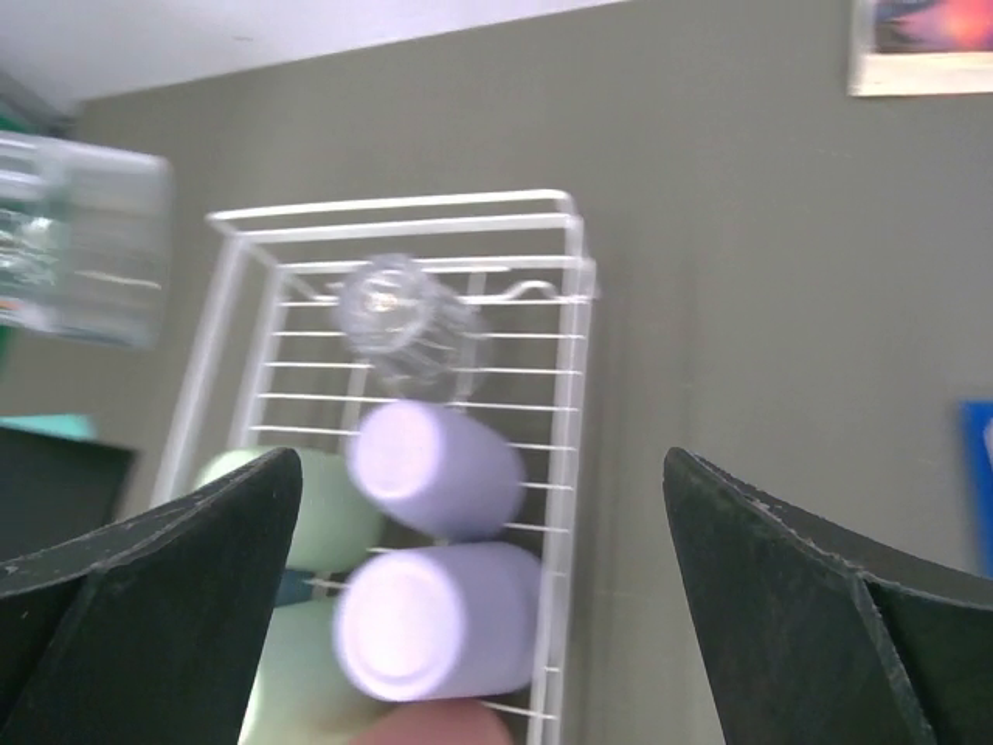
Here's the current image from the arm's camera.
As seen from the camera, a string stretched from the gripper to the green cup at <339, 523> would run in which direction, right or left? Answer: Left.
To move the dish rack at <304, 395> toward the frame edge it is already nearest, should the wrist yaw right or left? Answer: Right.
